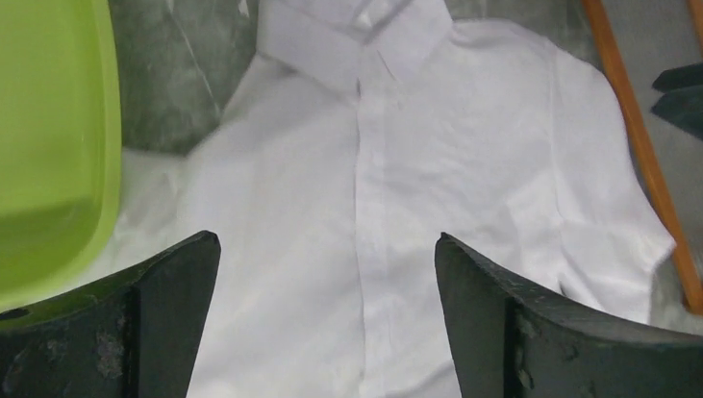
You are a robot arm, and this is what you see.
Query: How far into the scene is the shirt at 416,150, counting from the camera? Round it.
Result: 40 centimeters from the camera.
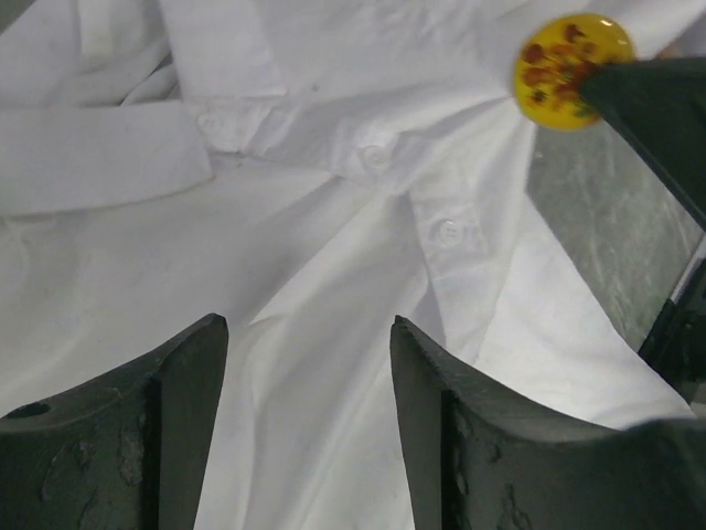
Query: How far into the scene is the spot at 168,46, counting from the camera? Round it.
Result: 26 centimeters from the camera.
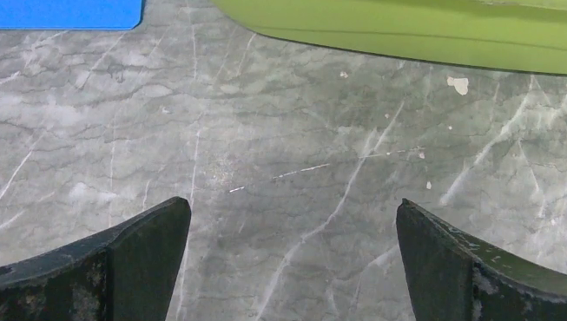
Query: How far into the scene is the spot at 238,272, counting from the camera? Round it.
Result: 17 centimeters from the camera.
